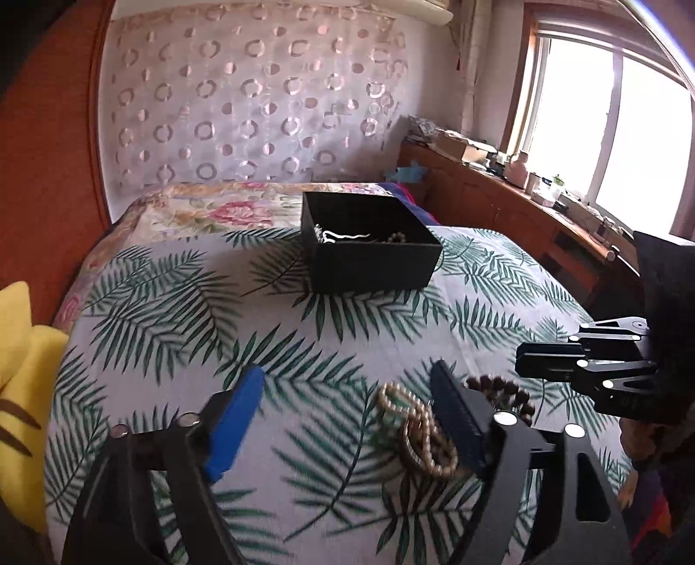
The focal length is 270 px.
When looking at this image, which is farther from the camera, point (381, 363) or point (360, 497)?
point (381, 363)

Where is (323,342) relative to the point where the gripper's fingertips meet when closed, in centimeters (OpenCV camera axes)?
(-1.9, 0.3, 8.3)

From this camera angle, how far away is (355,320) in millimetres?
237

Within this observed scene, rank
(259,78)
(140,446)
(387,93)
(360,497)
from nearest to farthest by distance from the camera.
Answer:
(140,446), (360,497), (259,78), (387,93)

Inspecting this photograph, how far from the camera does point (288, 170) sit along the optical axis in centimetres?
188.7

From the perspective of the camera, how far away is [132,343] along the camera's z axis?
0.172 m

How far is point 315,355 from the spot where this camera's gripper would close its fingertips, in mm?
76

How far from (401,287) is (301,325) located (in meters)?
0.115

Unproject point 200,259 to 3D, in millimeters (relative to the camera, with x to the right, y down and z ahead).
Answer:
(-169, -42, 273)

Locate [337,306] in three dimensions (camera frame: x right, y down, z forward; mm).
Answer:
(-9, 10, 247)

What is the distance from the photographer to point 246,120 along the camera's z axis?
151.1 cm

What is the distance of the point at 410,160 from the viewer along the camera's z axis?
6.459 feet

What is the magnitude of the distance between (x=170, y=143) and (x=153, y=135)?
0.552ft

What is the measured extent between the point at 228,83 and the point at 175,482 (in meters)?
2.088

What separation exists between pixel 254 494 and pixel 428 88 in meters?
2.584

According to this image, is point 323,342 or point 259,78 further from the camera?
point 259,78

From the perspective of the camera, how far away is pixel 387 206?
1.111ft

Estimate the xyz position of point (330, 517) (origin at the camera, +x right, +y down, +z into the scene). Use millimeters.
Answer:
(-9, 126, 113)

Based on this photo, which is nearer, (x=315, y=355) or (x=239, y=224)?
(x=315, y=355)

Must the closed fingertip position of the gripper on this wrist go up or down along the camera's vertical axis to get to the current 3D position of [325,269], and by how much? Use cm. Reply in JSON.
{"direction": "up", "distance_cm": 5.8}

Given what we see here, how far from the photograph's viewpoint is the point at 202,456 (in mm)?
59

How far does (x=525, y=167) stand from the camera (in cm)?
125.0

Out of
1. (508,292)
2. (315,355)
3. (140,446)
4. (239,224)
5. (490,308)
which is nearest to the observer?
(140,446)

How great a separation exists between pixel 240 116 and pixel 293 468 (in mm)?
2049

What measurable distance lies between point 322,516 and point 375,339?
147 mm

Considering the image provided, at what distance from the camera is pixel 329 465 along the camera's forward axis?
139 mm

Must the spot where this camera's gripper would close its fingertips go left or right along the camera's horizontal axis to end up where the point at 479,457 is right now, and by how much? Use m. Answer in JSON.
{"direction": "right", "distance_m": 0.039}
